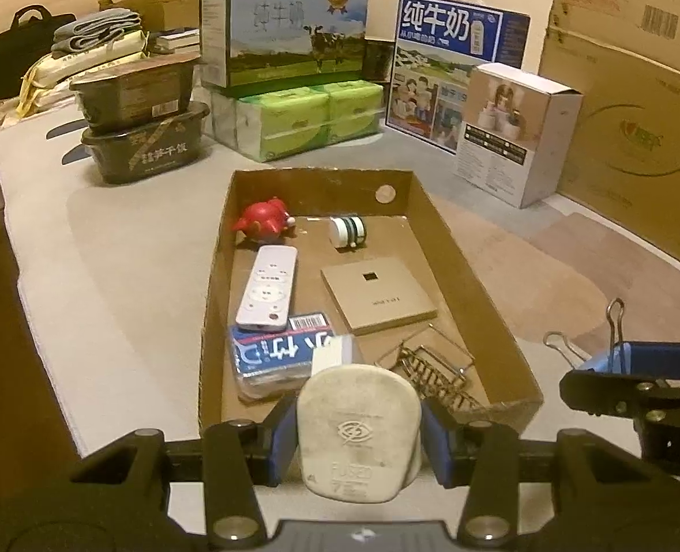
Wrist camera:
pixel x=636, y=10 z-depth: 42.5 centimetres
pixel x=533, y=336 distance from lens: 38.0 centimetres
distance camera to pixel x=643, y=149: 50.6 centimetres
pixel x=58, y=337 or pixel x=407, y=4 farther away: pixel x=407, y=4
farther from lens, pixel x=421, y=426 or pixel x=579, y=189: pixel x=579, y=189
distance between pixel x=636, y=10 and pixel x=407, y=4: 39.7 centimetres
